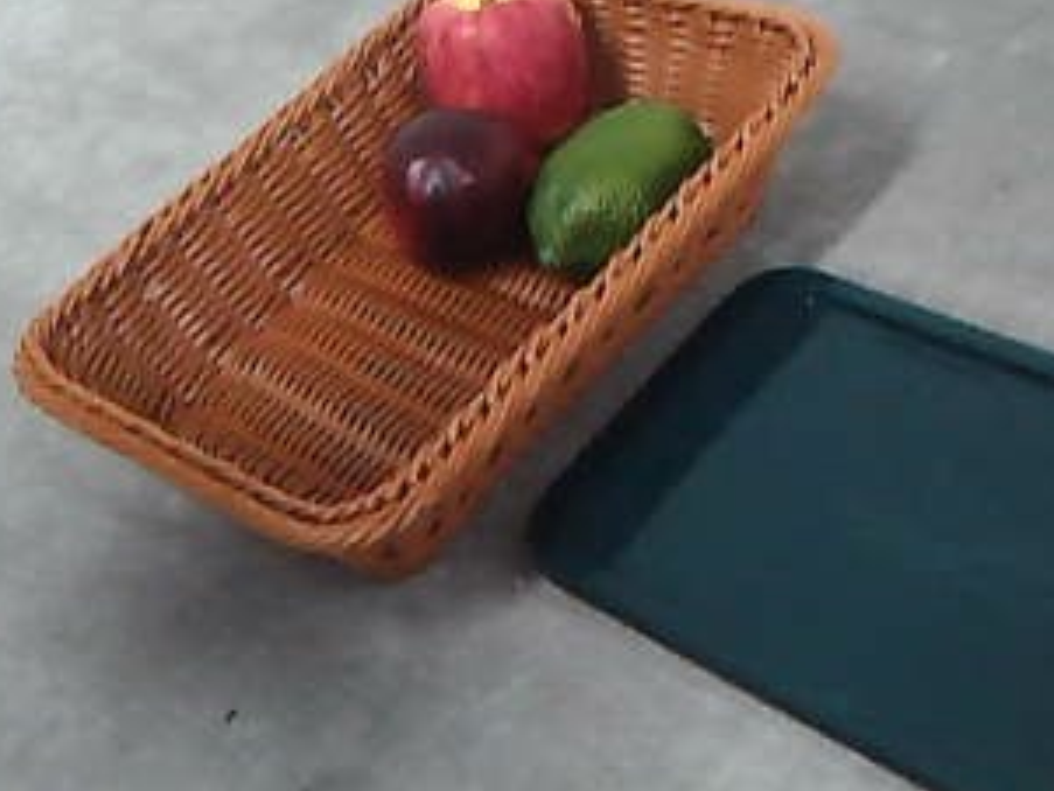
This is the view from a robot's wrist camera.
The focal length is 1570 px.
I'd like the real length of the green fruit seen at (611,180), please.
[A] 7.6 centimetres
[B] 4.2 centimetres
Answer: A
Which is further into the scene, the green fruit seen at (611,180) or the flat dark green tray seen at (1017,554)?
[A] the green fruit
[B] the flat dark green tray
Answer: A
In three-dimensional space, how far apart are the green fruit seen at (611,180) and the red apple seen at (505,47)?
[A] 8.7 centimetres
[B] 13.2 centimetres
Answer: A
distance the flat dark green tray seen at (1017,554) and the dark red fruit seen at (456,187)
[A] 15.4 centimetres
[B] 36.1 centimetres
[C] 23.5 centimetres
Answer: C
